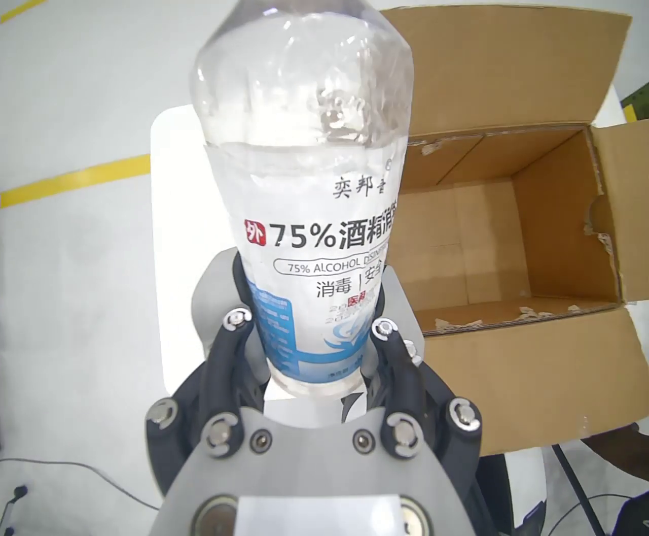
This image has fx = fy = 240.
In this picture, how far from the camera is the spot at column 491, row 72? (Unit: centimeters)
about 24.4cm
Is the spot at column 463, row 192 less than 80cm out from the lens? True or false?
true
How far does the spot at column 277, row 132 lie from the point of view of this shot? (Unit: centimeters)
about 5.9cm
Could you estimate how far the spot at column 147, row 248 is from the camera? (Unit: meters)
about 1.089m
